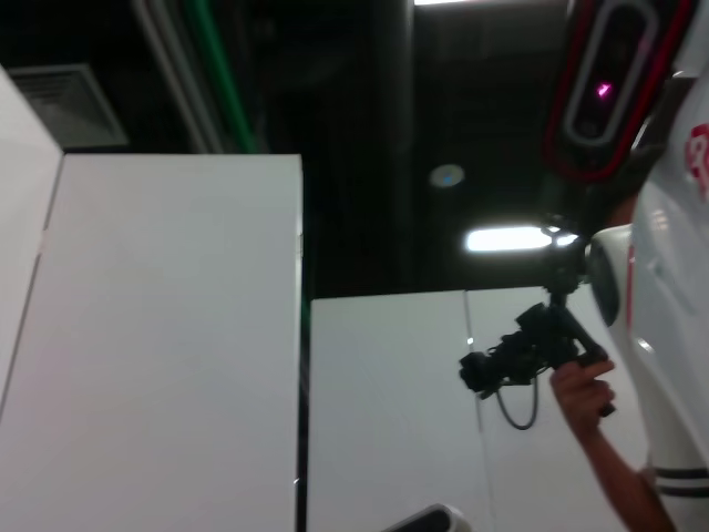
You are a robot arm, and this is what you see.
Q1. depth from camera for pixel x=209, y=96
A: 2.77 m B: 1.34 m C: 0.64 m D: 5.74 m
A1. A

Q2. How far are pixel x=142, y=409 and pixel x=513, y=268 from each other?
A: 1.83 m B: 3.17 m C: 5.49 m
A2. B

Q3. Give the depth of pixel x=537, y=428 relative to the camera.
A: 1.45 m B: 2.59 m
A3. A

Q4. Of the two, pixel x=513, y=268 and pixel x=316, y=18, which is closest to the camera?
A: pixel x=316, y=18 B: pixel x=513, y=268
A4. A

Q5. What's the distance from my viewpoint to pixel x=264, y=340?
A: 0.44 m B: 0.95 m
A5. B

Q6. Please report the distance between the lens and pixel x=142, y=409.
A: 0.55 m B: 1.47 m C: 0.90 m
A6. C

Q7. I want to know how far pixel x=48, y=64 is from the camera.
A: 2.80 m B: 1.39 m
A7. A

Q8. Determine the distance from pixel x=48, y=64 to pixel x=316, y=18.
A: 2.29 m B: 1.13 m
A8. B

